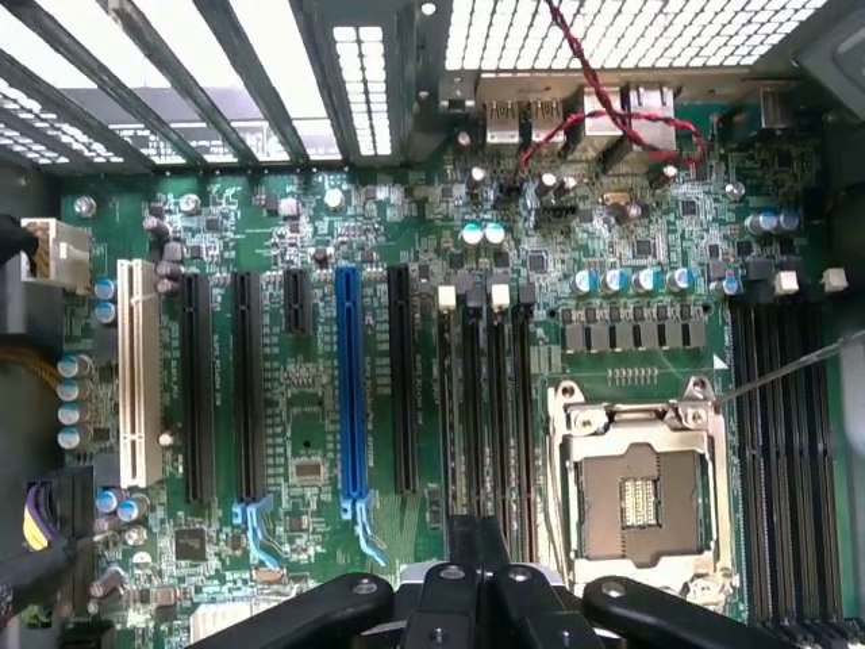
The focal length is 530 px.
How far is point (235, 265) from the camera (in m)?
0.22
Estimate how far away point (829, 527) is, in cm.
21.9
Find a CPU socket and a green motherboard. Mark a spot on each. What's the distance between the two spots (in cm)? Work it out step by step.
CPU socket: at (638, 480), depth ~ 21.7 cm
Green motherboard: at (191, 555), depth ~ 21.0 cm
Difference in the image plane ~ 18.3 cm
Depth difference = 21.7 - 21.0 = 0.7 cm
Distance = sqrt(difference in the image plane**2 + depth difference**2) = sqrt(18.3**2 + 0.7**2) = 18.3 cm
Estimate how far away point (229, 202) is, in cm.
21.7
